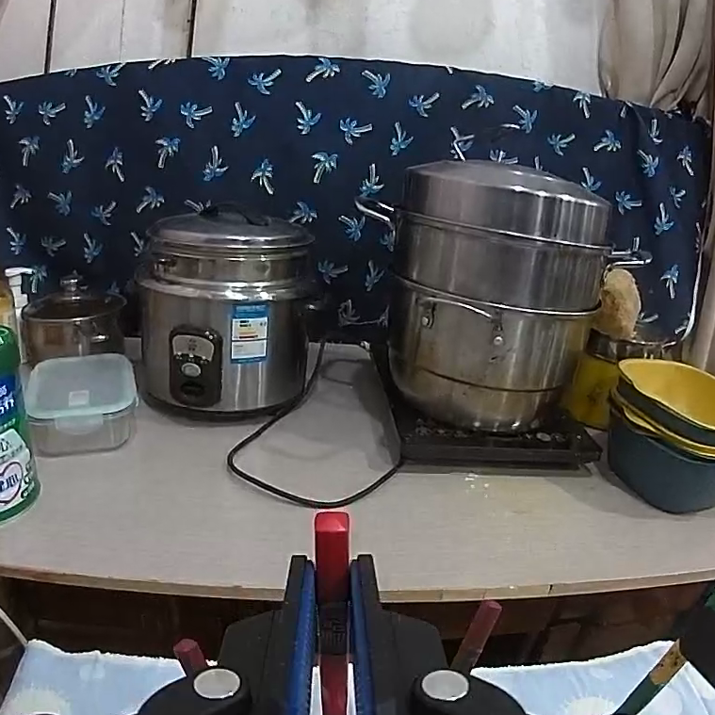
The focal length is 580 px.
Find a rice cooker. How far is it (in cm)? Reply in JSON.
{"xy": [227, 316], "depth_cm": 71.3}
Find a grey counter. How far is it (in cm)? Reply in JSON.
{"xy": [424, 534], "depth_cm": 60.5}
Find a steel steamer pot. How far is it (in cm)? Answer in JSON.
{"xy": [494, 300], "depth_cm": 63.8}
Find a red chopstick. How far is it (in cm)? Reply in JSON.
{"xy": [330, 554], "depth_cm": 12.1}
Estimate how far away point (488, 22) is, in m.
0.896
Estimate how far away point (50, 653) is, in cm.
42.7
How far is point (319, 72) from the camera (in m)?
0.830
